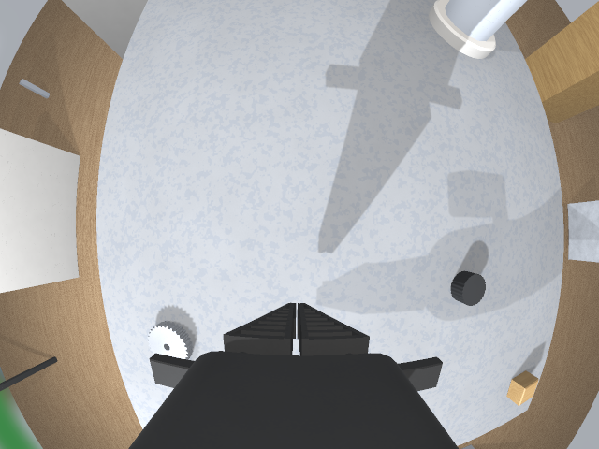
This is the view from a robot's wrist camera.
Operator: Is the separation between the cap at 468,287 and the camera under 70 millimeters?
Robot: No.
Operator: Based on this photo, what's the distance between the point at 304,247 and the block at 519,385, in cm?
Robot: The distance is about 31.1 centimeters.
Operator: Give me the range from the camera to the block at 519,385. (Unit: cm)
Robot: Roughly 15.7 centimeters from the viewpoint.
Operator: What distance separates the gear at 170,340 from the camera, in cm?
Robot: I'd say 17.0 centimeters.
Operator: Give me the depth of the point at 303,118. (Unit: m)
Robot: The point at 303,118 sits about 0.184 meters away.
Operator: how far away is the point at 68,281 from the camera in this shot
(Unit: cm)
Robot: The camera is 104.1 centimeters from the point at 68,281.
